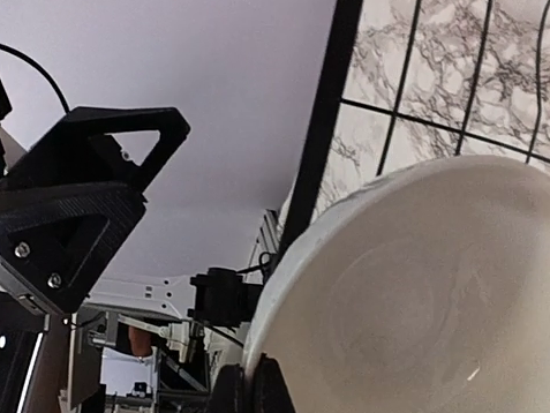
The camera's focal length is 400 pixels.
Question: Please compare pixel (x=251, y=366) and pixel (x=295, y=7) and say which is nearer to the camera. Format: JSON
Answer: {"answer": "pixel (x=251, y=366)"}

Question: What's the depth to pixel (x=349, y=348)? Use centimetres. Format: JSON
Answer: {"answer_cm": 12.6}

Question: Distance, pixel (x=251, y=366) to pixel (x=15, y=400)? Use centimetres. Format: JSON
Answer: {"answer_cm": 517.9}

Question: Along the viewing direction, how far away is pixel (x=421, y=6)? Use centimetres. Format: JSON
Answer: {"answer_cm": 35.9}

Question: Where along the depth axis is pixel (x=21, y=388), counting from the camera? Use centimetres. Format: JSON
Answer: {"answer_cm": 378.4}

